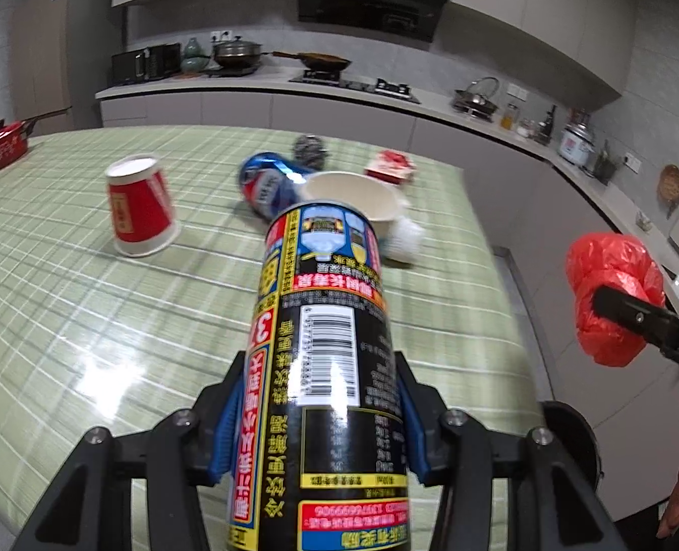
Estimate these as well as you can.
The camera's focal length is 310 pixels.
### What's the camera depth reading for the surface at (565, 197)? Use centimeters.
129.0 centimeters.

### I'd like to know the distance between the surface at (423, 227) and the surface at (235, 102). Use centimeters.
157.0 centimeters.

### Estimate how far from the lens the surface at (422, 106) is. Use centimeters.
143.1 centimeters.

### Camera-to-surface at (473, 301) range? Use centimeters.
27.1 centimeters.

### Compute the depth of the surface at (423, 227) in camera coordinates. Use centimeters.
35.5 centimeters.

